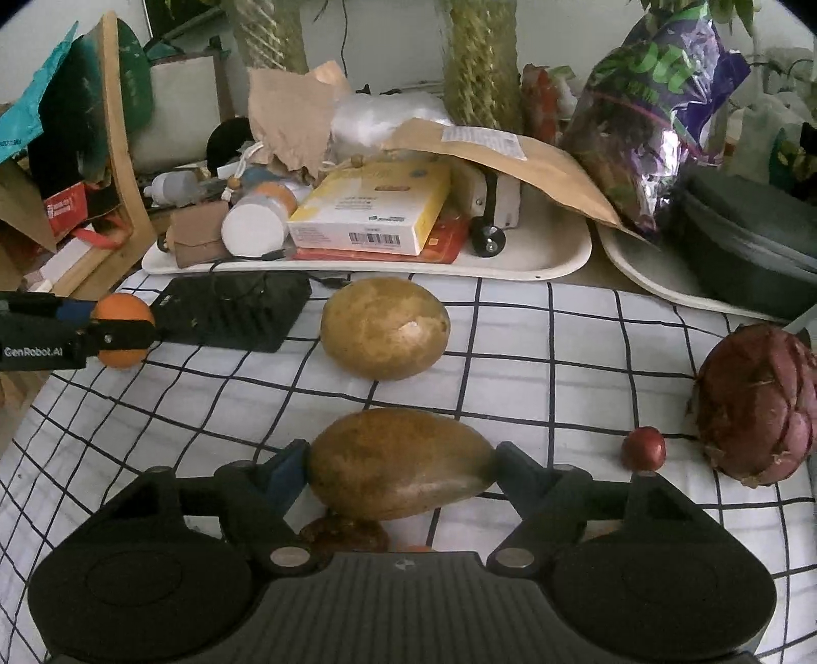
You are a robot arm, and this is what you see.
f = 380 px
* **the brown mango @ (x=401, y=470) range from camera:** 11.6 centimetres.
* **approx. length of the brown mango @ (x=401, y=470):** 6.3 centimetres.
